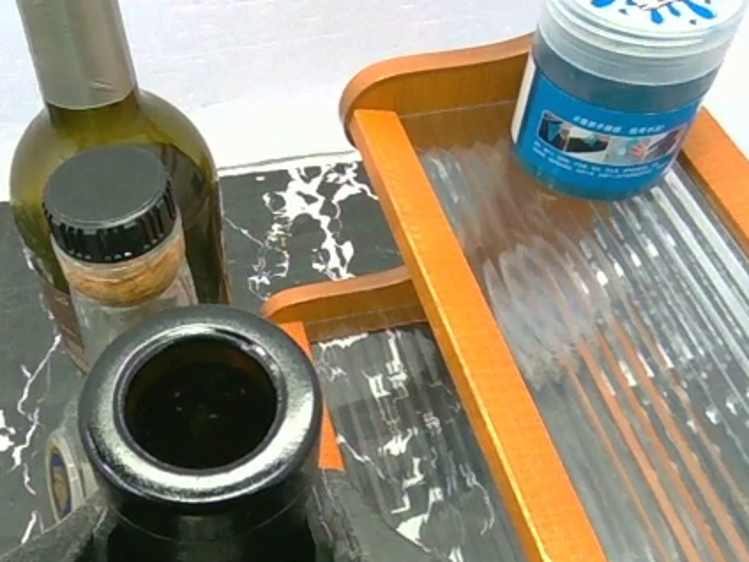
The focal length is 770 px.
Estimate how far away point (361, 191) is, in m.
0.52
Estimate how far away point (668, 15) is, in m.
0.25
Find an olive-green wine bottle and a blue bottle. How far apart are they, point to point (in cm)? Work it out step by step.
Olive-green wine bottle: pixel (103, 112), depth ≈ 23.2 cm
Blue bottle: pixel (638, 23), depth ≈ 24.7 cm
Offset in the image plane ≈ 17.4 cm
Depth offset = 24.7 - 23.2 = 1.5 cm
Distance = √(offset in the image plane² + depth offset²) = √(17.4² + 1.5²) = 17.5 cm
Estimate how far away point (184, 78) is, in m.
0.50
